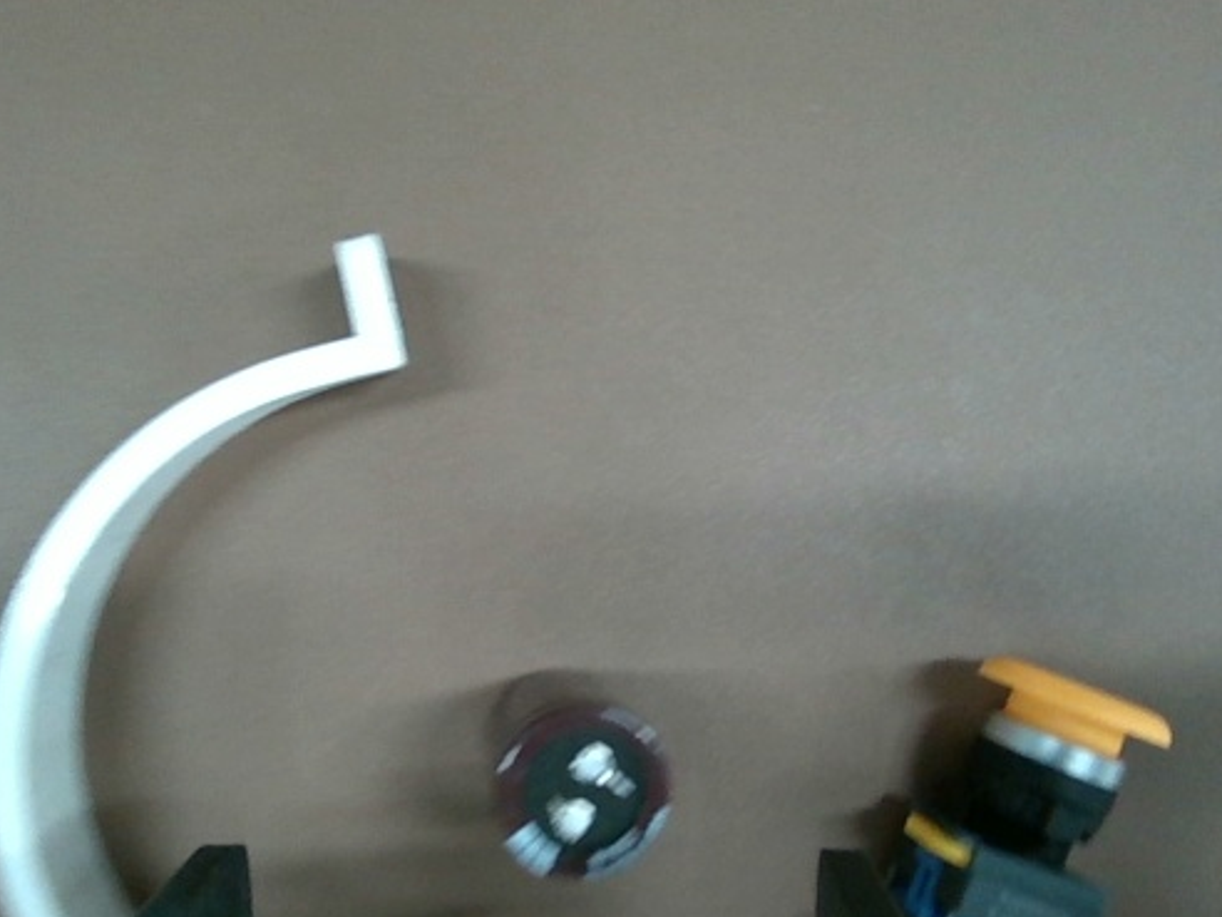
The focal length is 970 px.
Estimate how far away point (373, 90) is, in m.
0.197
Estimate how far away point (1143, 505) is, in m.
0.222
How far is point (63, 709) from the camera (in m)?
0.179
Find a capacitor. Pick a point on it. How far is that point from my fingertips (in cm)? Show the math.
Where the fingertips would meet: at (533, 904), depth ≈ 16.4 cm
Capacitor: at (582, 793), depth ≈ 15.9 cm
Forward = object depth - fingertip depth = 15.9 - 16.4 = -0.5 cm
Right of the fingertips ≈ 0.8 cm
Down from the fingertips ≈ -2.0 cm
Straight-line distance = sqrt(forward^2 + right^2 + down^2) = sqrt((-0.5)^2 + 0.8^2 + (-2.0)^2) = 2.2 cm
